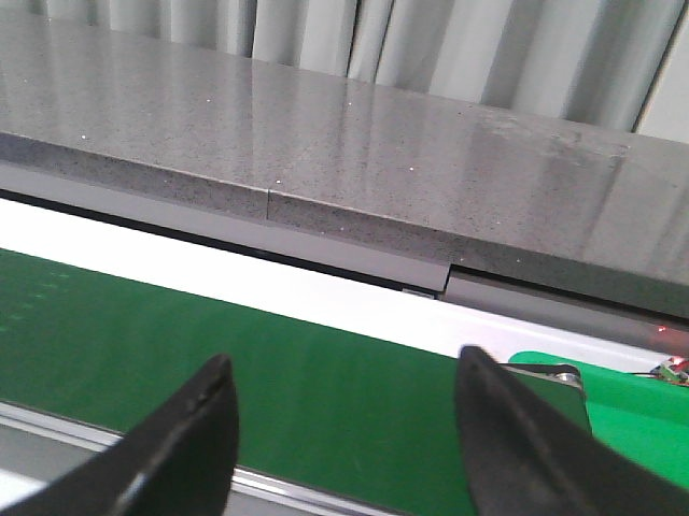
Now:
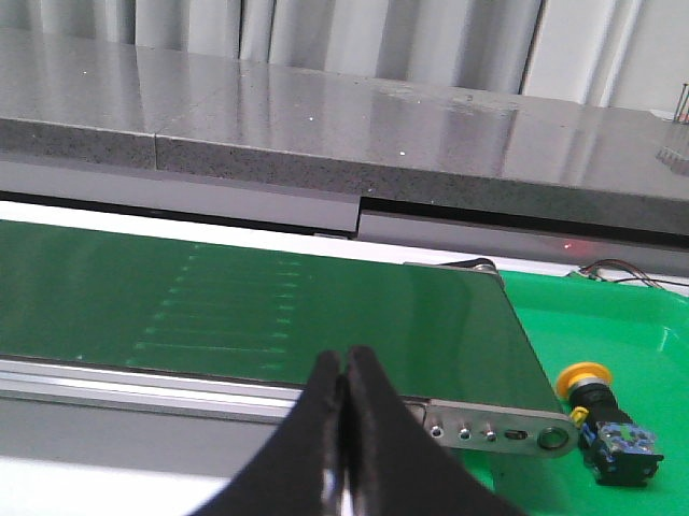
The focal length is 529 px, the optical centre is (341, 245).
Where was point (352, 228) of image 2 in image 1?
[439, 288]
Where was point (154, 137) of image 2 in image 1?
[268, 192]
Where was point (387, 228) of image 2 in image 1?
[474, 292]
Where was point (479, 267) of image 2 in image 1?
[564, 376]
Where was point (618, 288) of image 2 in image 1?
out of view
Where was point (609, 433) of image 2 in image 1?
out of view
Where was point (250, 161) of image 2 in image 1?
[350, 221]
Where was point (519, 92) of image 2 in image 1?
[634, 127]
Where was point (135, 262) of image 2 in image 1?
[247, 341]
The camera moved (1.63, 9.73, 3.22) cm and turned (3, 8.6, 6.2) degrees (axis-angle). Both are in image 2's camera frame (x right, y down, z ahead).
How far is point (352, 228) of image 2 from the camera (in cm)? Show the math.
Same point in image 1: (439, 288)
Lens distortion: small
With the camera's turn undone = (439, 288) rotated by (-3, -8.6, -6.2) degrees = (364, 309)
Parallax in y = 309 − 228 = 81 px
Pixels from centre = 309 − 245 = 64 px
Depth = (focal length × move down − pixels from centre × move ahead) / parallax = (529 × 9.73 − 64 × 3.22) / 81 = (5147.17 − 206.08) / 81 = 4941.09 / 81 = 61.0 cm
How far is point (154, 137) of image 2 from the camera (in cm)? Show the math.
Same point in image 1: (268, 192)
Lens distortion: small
With the camera's turn undone = (268, 192) rotated by (-3, -8.6, -6.2) degrees = (181, 231)
Parallax in y = 231 − 137 = 94 px
Pixels from centre = 231 − 245 = -14 px
Depth = (focal length × move down − pixels from centre × move ahead) / parallax = (529 × 9.73 − (-14) × 3.22) / 94 = (5147.17 − (-45.08)) / 94 = 5192.25 / 94 = 55.2 cm
